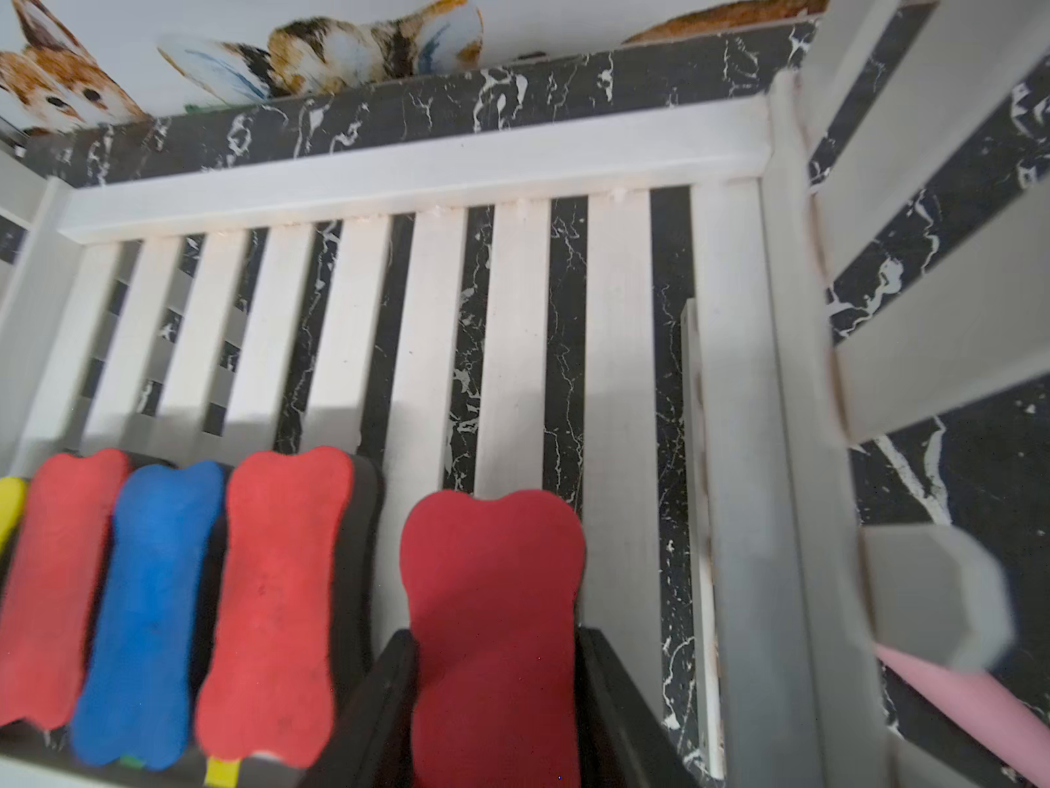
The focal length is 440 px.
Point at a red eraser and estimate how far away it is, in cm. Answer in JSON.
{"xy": [490, 556], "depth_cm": 9.0}
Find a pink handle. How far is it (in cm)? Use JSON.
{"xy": [976, 701], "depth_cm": 17.8}
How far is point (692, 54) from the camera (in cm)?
32.0
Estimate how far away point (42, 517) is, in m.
0.138
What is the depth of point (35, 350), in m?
0.181
